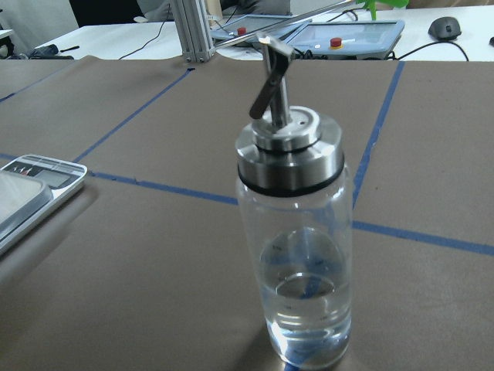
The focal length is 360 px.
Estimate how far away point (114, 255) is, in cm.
35.7
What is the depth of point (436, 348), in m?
0.24
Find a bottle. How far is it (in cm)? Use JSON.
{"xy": [294, 182], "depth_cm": 15.5}
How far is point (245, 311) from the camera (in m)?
0.28
